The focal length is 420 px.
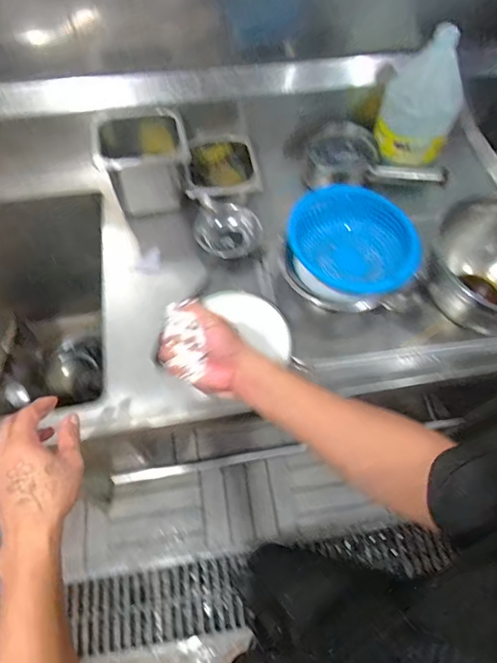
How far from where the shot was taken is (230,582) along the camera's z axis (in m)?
1.291

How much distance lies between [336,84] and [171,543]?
4.748 feet

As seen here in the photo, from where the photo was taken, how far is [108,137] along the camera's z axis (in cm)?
83.7

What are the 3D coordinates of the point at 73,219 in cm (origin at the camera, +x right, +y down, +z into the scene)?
(-45.6, -29.2, 110.8)

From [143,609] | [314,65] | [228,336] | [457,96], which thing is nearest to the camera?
[228,336]

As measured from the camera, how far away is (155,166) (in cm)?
82.2

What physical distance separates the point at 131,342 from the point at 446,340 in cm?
59.7

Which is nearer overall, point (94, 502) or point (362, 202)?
point (362, 202)

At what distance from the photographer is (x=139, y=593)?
1291mm

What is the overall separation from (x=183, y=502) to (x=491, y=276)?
1.110 meters

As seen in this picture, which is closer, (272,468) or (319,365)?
(319,365)

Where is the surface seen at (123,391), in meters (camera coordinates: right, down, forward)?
(-0.223, 0.107, 0.755)

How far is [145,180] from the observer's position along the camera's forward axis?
0.835m

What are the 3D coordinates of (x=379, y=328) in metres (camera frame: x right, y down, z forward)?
(0.250, -0.006, 0.809)

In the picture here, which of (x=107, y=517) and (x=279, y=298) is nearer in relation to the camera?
(x=279, y=298)

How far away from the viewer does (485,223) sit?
0.801 metres

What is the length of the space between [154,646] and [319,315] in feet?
3.564

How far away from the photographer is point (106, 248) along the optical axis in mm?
896

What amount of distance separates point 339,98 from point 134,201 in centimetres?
69.2

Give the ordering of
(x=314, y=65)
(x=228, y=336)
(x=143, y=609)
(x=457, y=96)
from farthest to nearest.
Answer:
1. (x=143, y=609)
2. (x=314, y=65)
3. (x=457, y=96)
4. (x=228, y=336)

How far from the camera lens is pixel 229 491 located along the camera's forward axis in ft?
4.610

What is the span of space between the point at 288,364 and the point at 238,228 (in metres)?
0.312

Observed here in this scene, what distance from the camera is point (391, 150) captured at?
0.908 m
